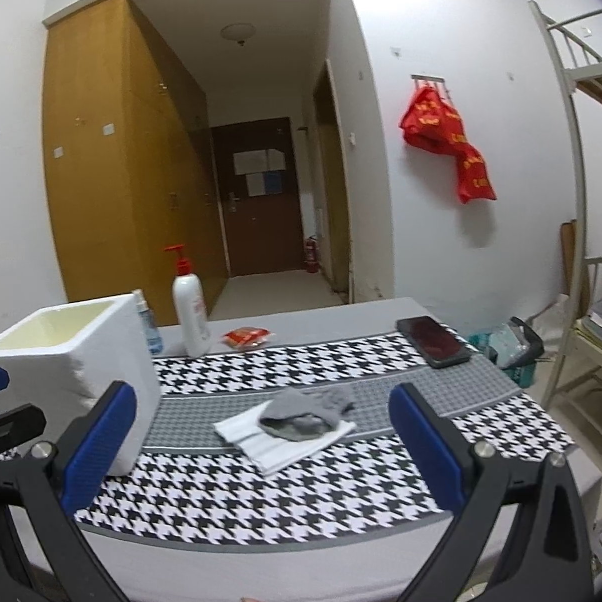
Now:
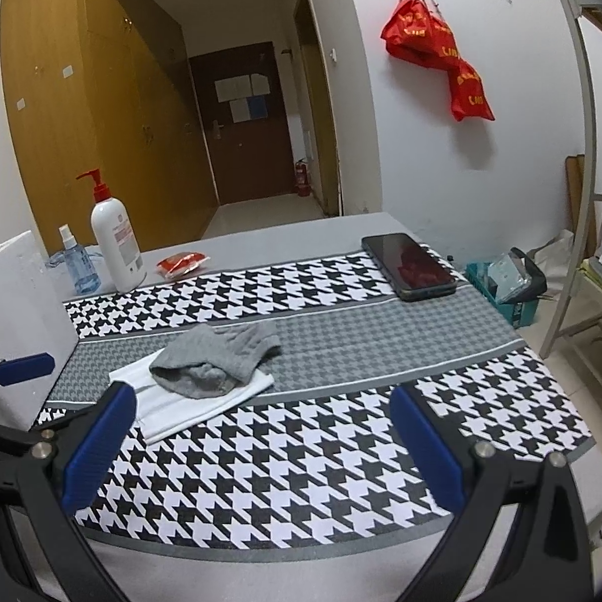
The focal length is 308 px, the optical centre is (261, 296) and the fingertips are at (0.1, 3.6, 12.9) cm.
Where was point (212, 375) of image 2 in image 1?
[314, 422]
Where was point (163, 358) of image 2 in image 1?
[271, 411]
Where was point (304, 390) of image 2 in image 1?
[376, 431]
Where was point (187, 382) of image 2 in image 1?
[290, 429]
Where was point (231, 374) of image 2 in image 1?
[327, 421]
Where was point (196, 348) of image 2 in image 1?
[295, 403]
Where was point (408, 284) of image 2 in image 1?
[436, 356]
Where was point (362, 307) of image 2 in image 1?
[405, 374]
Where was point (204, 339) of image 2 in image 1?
[298, 398]
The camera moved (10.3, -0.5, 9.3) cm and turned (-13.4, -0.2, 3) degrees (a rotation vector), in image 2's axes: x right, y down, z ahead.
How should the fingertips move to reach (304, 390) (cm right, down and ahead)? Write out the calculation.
Match in image 1: (376, 431)
Lens distortion: too large to triangulate
Depth by eye ≈ 23.8 cm
Right of the camera ≈ 3.4 cm
Down from the camera ≈ 7.6 cm
Offset = (right, down, depth) − fingertips = (3.4, 7.6, 23.8) − (0.1, 3.6, 12.9) = (3.3, 4.0, 10.9) cm
Between the fingers? no
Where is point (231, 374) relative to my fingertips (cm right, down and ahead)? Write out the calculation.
Match in image 1: (327, 421)
Lens distortion: too large to triangulate
Depth by eye ≈ 24.3 cm
Right of the camera = (x − centre x) × depth / focal length = (231 − 261) × 24.3 / 308 = -2.4 cm
Down from the camera = (y − centre y) × depth / focal length = (374 − 296) × 24.3 / 308 = 6.2 cm
Offset = (right, down, depth) − fingertips = (-2.4, 6.2, 24.3) − (0.1, 3.6, 12.9) = (-2.5, 2.6, 11.4) cm
Between the fingers? no
